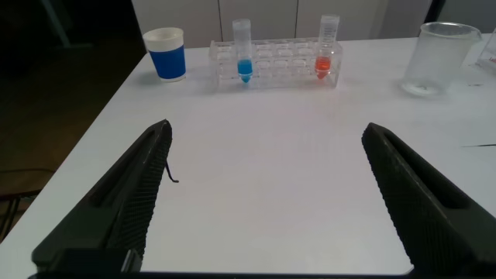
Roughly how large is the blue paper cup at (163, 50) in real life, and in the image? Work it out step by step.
Actual size ≈ 10.7 cm
Endpoints: (162, 28), (165, 81)
Size in the image = √((165 - 162)² + (81 - 28)²) = 53 px
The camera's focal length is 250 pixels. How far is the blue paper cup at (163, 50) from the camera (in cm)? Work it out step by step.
Distance from the camera = focal length × actual size / size in the image = 250 × 10.7 / 53 = 50.5 cm
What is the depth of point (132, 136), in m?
0.39
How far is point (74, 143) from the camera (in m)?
1.63
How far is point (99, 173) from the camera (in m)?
0.34
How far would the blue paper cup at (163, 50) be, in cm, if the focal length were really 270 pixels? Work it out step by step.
Distance from the camera = focal length × actual size / size in the image = 270 × 10.7 / 53 = 54.5 cm
